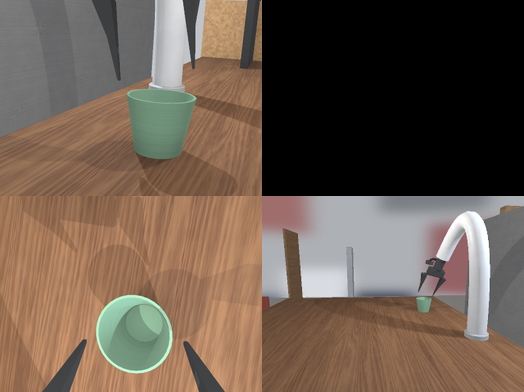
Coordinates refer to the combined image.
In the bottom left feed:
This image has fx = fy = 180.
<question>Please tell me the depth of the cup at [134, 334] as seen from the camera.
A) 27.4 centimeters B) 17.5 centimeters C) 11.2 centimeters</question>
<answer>A</answer>
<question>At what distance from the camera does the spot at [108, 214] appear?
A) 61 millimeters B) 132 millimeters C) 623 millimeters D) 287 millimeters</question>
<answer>D</answer>
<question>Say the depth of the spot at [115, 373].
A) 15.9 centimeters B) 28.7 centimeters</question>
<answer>B</answer>
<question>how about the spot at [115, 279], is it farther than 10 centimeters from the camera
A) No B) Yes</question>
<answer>B</answer>
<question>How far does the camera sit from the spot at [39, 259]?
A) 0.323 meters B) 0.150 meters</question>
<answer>A</answer>
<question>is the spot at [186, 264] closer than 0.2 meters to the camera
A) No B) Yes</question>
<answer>A</answer>
